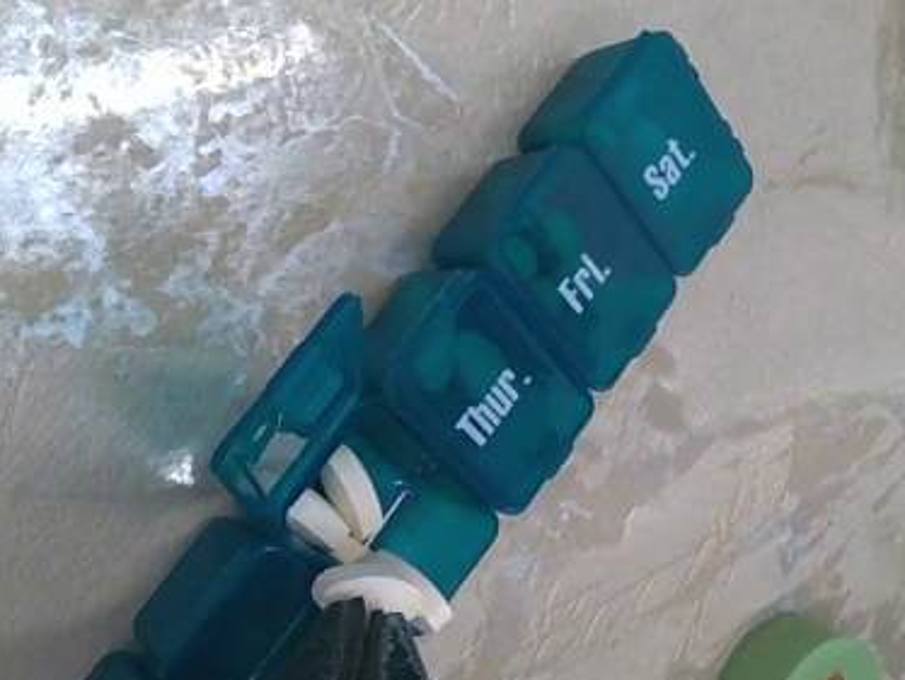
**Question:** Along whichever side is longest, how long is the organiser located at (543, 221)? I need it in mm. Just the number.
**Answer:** 43

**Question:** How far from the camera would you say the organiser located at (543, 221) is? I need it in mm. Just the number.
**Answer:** 162

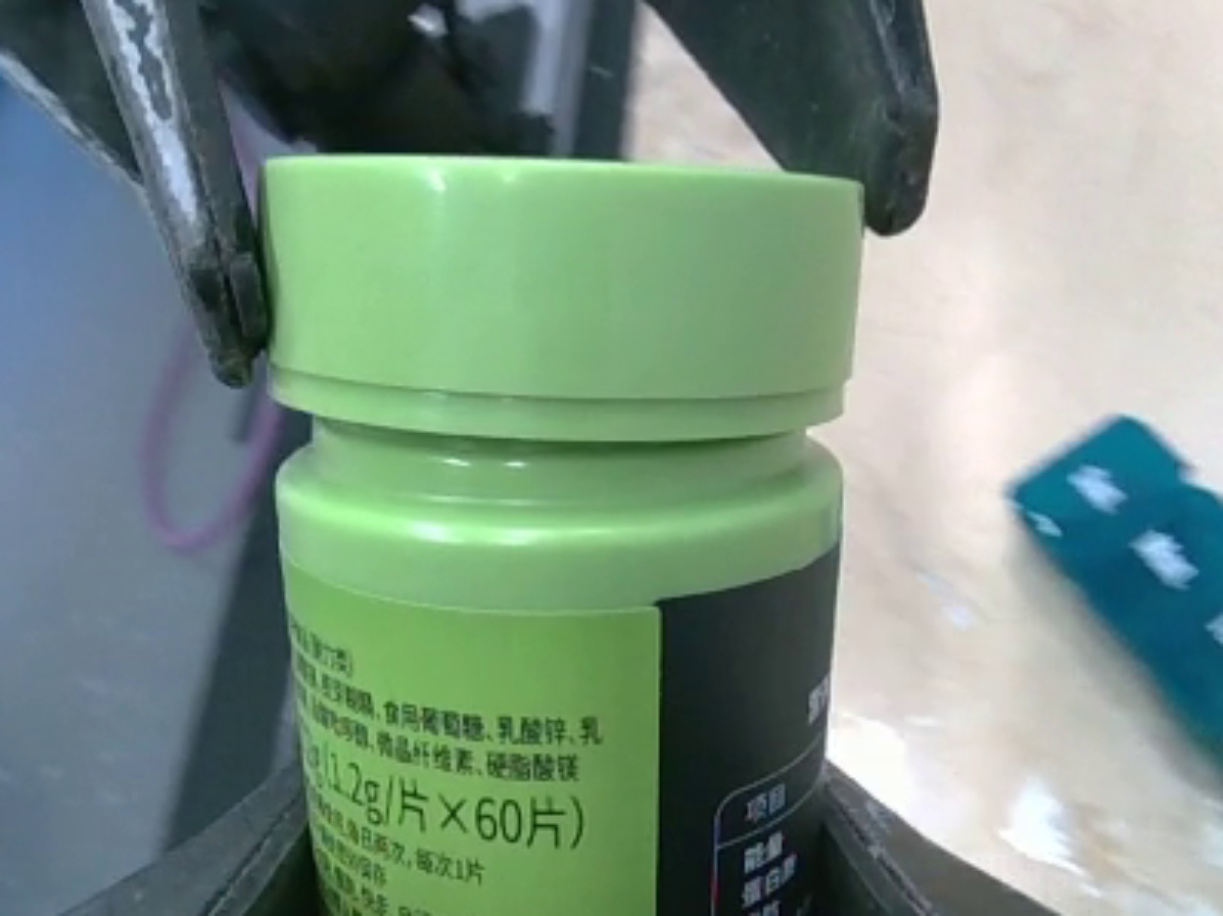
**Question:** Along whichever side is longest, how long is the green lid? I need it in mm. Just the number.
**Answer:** 43

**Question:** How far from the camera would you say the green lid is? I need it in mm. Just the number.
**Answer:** 79

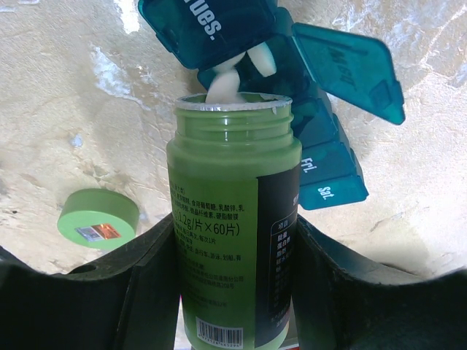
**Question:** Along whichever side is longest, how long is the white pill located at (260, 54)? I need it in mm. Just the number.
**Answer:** 12

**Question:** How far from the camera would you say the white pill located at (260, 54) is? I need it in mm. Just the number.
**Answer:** 100

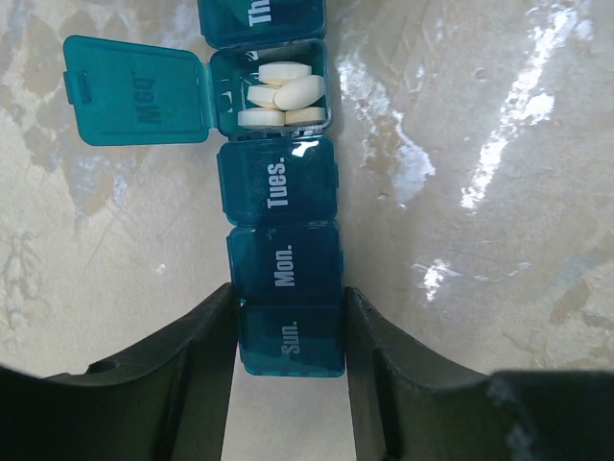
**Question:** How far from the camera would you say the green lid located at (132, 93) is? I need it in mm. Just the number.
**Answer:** 106

